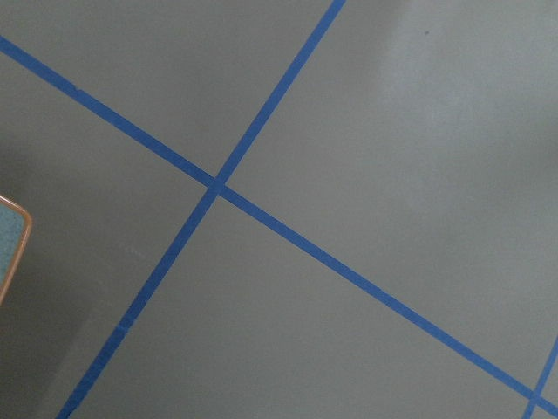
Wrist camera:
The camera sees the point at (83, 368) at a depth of 32 centimeters.
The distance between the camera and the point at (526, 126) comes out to 44 centimeters.
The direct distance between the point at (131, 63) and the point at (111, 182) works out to 10 centimeters.
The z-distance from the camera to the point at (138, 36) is 33 centimeters.
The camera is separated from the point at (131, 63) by 33 centimeters.
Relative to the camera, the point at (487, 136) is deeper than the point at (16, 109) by 11 centimeters.
